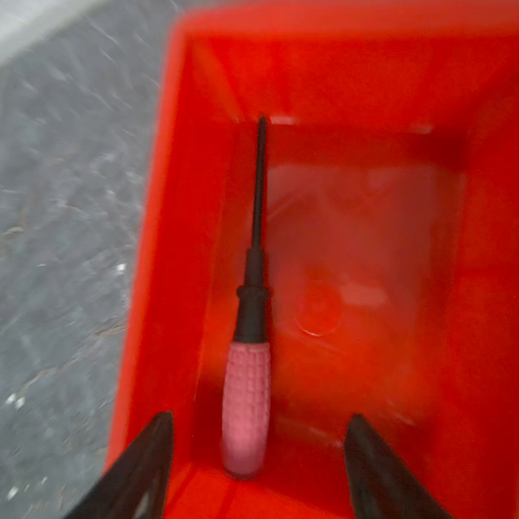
The approach depth from the fingertips to the screwdriver at x=247, y=392 is about 2.9 centimetres.
The left/right displacement of the screwdriver at x=247, y=392 relative to the tool tip is 0.6 centimetres to the left.
